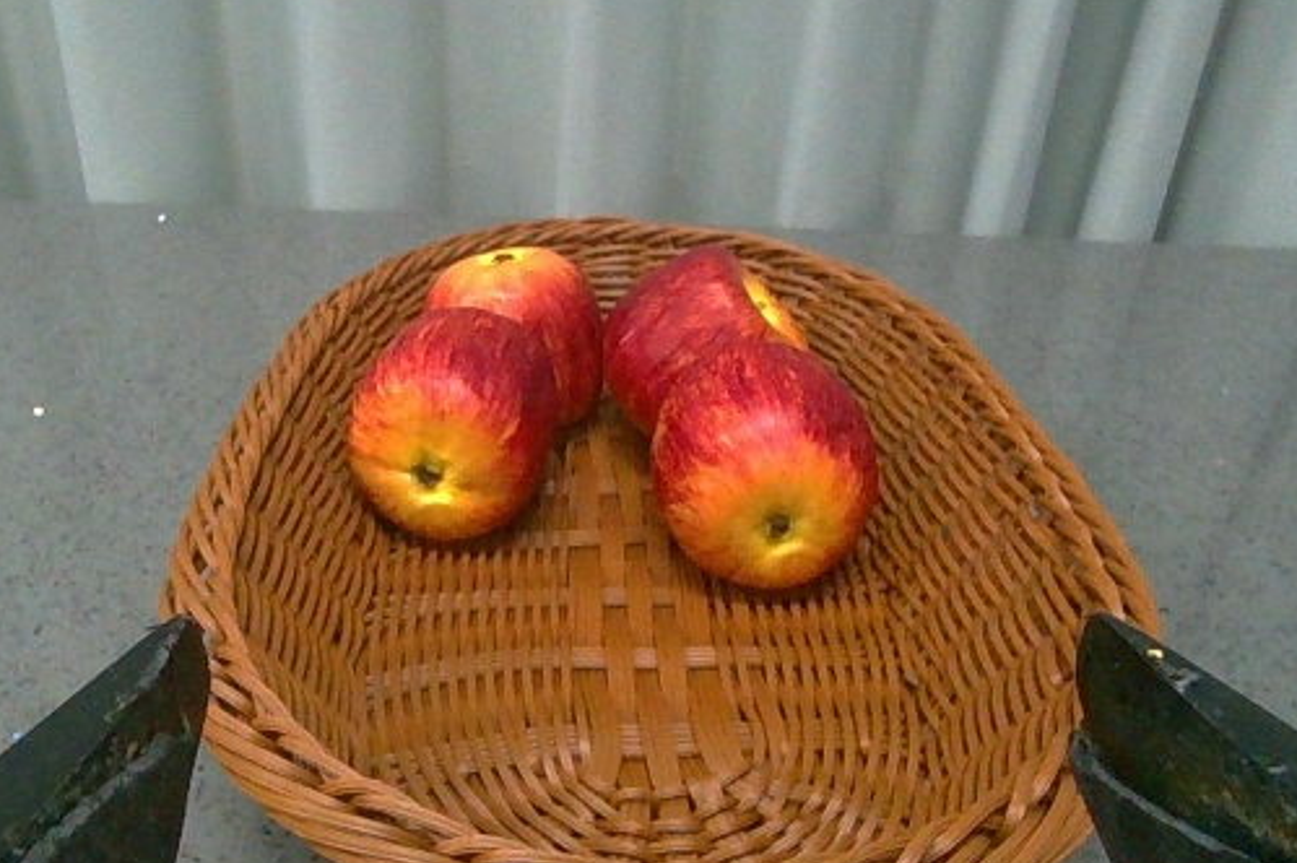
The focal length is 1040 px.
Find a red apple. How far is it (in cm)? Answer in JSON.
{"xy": [528, 284], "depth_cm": 36.2}
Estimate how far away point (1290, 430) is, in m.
0.44
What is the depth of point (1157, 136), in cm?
61.4
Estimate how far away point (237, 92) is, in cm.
65.7
